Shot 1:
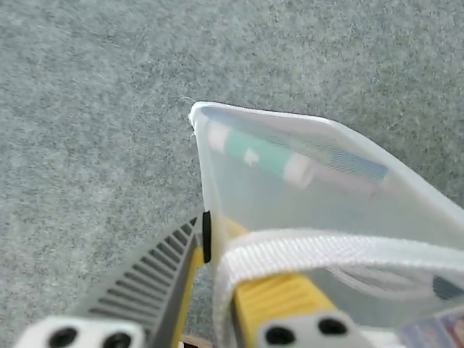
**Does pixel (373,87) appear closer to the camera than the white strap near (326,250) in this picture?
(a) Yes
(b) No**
b

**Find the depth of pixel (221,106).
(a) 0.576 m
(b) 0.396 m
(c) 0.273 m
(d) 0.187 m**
c

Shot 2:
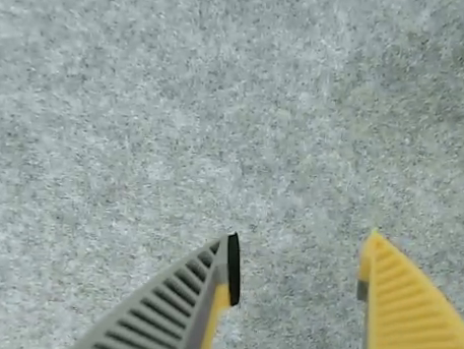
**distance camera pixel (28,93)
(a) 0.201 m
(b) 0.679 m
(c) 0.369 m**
a

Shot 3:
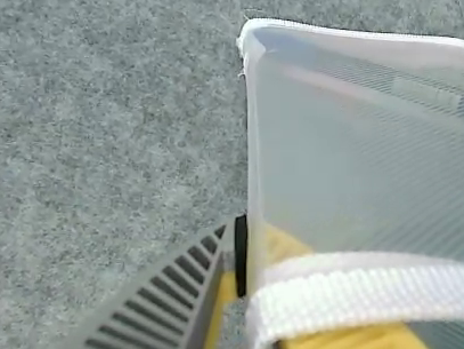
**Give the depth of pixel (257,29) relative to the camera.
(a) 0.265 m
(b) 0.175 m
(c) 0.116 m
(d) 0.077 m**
a

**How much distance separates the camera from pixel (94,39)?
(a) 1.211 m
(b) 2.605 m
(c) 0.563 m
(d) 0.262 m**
d

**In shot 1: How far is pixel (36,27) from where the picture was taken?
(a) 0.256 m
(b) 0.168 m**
a

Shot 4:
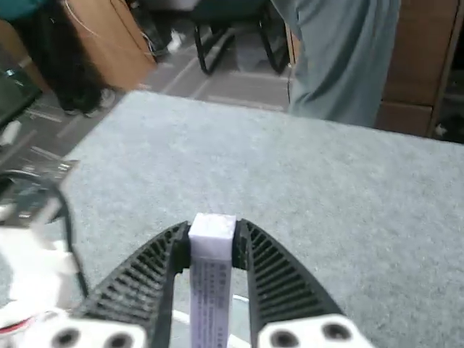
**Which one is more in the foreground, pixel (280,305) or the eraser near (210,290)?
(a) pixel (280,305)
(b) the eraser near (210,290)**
a

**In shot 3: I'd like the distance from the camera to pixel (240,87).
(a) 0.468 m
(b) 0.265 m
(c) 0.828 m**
b

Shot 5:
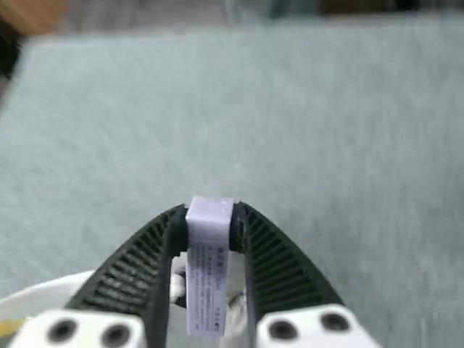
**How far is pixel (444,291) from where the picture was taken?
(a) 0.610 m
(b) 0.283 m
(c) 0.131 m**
b

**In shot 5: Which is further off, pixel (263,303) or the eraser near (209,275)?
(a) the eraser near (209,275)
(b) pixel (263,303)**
a

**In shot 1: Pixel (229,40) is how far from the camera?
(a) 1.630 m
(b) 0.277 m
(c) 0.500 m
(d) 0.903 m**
b

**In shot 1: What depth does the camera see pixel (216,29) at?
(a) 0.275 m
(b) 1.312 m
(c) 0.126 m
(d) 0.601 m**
a

